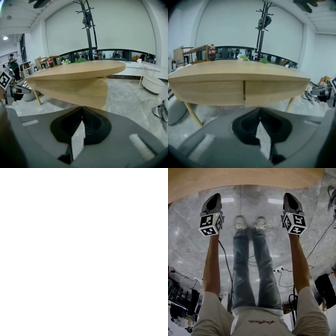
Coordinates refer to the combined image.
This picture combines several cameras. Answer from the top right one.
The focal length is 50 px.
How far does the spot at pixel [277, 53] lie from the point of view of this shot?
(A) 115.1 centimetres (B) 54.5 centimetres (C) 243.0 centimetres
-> (A)
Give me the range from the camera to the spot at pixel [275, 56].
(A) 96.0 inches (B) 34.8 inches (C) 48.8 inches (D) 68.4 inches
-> (C)
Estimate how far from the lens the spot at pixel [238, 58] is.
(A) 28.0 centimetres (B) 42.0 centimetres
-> (B)
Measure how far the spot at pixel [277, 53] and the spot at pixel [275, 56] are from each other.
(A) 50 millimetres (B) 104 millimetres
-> (B)
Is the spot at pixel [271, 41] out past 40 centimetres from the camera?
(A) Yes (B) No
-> (A)
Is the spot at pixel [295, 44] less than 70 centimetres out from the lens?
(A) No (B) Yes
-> (A)
